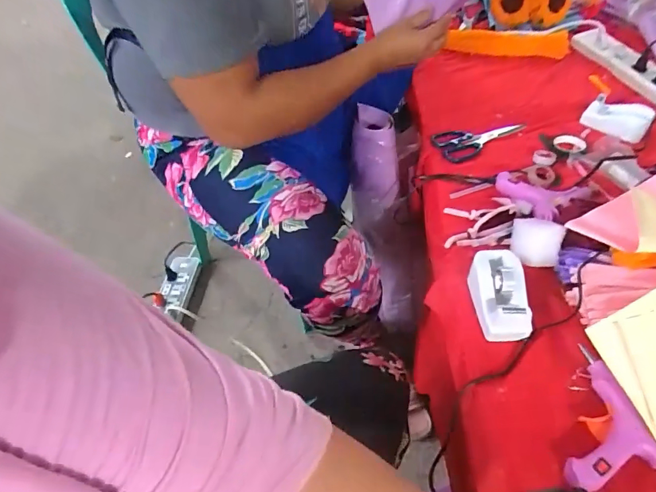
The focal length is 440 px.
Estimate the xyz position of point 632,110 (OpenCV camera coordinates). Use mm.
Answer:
(522, -232, 729)

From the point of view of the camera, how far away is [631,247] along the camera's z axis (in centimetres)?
44.1

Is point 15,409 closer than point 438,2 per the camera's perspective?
Yes

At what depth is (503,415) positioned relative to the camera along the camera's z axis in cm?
42.5

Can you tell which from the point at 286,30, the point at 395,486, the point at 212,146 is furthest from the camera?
the point at 212,146

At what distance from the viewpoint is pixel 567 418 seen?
1.371 feet

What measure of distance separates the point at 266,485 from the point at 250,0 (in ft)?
1.963

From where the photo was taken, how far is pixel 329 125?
0.725 m

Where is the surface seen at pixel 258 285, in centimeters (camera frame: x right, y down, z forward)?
(-18.2, 10.5, 116.2)

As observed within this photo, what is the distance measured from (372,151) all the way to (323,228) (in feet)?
0.631

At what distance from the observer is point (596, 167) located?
0.641 m

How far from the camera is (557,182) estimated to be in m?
0.648

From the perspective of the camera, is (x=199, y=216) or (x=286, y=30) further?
(x=199, y=216)

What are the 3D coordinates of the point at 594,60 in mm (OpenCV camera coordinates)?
(552, -383, 882)

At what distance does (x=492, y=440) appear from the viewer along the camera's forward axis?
0.411 m

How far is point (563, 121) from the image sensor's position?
769 millimetres

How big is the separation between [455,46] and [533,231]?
58.0cm

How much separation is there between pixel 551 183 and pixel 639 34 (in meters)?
0.715

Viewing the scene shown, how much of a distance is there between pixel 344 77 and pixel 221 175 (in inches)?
9.85

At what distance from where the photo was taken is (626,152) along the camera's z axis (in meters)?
0.645

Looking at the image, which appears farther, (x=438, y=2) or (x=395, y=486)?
(x=438, y=2)

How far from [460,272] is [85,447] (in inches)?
17.99

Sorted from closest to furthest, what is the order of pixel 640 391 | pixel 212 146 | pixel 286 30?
1. pixel 640 391
2. pixel 286 30
3. pixel 212 146
